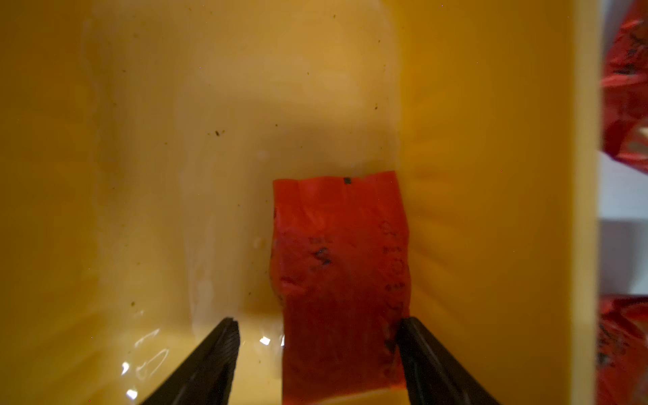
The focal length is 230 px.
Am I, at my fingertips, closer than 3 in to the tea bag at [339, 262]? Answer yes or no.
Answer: Yes.
